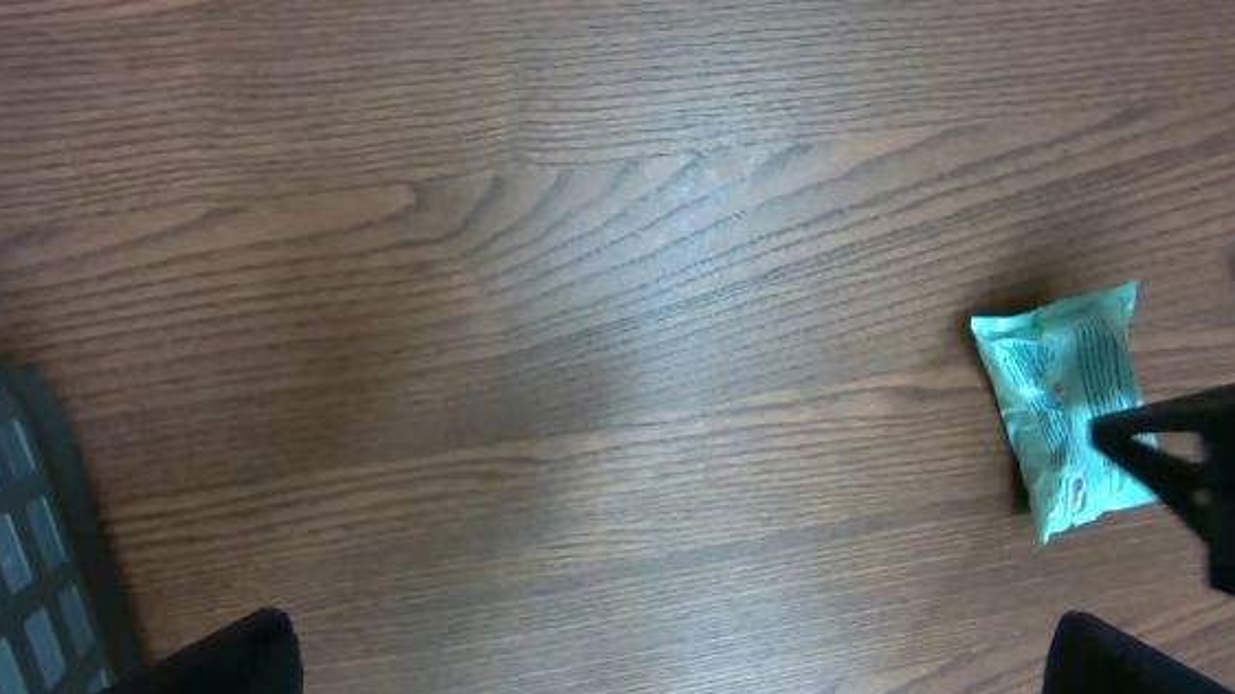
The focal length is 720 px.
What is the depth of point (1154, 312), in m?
0.38
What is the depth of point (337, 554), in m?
0.34
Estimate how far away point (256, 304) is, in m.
0.32
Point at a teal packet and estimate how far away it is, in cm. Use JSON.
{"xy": [1051, 350], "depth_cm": 36.5}
